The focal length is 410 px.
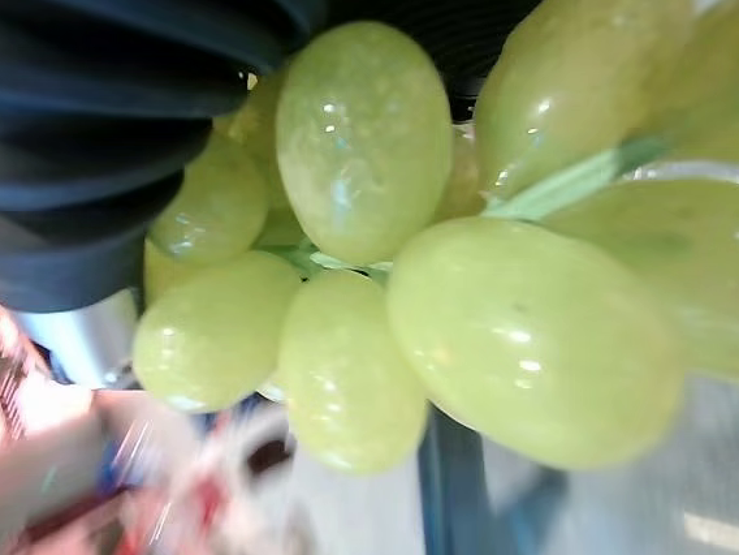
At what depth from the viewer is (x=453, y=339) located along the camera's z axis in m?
0.065

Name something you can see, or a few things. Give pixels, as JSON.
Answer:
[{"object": "large glossy grapes", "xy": [456, 287]}]

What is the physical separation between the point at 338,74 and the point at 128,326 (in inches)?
2.40

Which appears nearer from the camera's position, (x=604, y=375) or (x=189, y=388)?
(x=604, y=375)

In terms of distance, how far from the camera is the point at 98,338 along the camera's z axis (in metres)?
0.076

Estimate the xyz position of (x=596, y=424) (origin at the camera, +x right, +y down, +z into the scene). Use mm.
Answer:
(30, 20, 58)

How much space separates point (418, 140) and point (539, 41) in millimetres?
23

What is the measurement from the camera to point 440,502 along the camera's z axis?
441mm

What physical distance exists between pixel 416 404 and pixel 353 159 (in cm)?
4.7

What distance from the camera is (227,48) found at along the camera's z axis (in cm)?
5.1

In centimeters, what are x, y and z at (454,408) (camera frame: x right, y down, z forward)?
(1.4, 2.2, 6.9)

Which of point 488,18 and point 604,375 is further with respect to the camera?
point 488,18

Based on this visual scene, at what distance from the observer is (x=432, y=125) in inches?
2.80

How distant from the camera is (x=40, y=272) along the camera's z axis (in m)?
0.058

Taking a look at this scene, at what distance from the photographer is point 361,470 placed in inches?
3.17

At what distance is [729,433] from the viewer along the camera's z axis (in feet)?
2.047

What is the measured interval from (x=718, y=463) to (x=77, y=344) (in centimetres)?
83.3

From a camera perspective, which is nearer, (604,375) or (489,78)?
(604,375)
